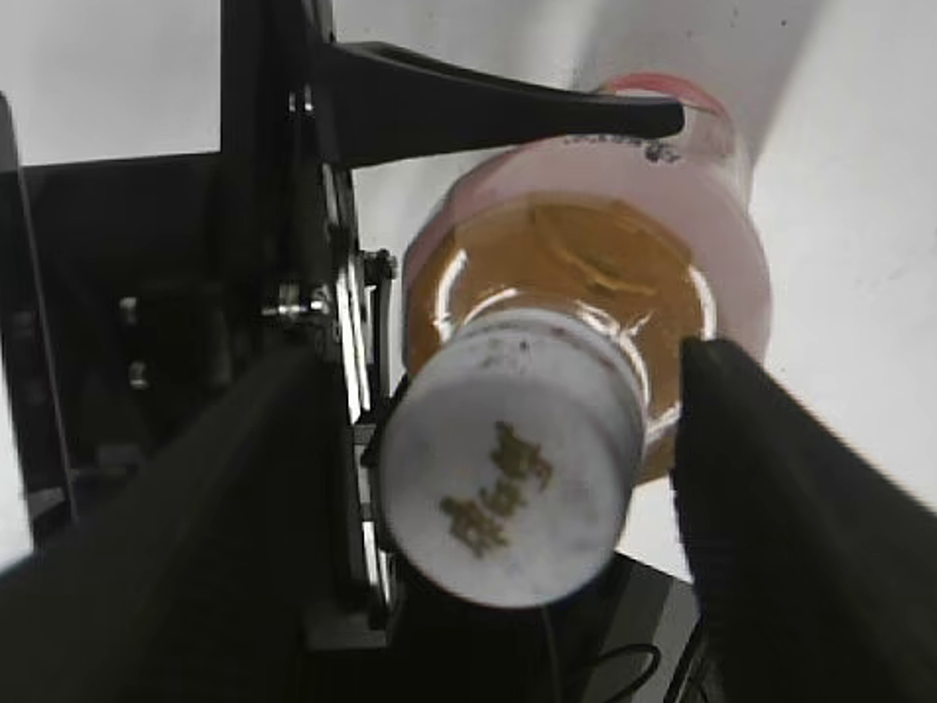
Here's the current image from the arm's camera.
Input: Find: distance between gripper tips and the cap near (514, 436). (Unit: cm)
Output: roughly 2.4cm
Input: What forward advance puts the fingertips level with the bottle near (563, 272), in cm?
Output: 1.5cm.
